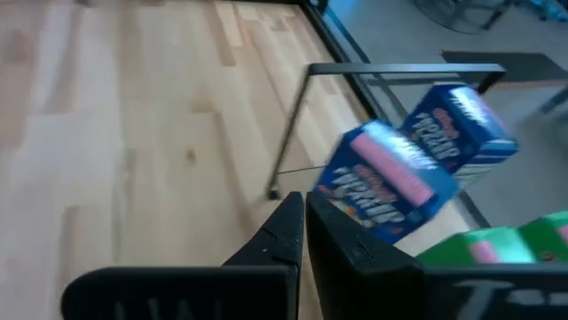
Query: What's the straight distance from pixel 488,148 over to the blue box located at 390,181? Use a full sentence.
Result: The direct distance between pixel 488,148 and the blue box located at 390,181 works out to 100 mm.
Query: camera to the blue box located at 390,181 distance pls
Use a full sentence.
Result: The estimated depth of the blue box located at 390,181 from the camera is 177 mm.
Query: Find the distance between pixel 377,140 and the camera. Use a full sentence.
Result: The distance from the camera to pixel 377,140 is 185 mm.
